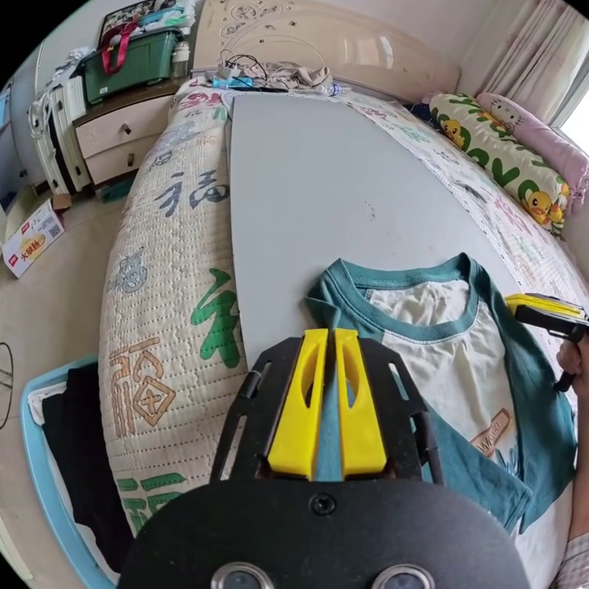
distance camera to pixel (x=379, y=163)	50.7 cm.
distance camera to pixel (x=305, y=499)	4.0 cm.
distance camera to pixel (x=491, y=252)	38.9 cm.
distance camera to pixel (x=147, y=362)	21.3 cm.
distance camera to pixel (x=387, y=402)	7.0 cm.
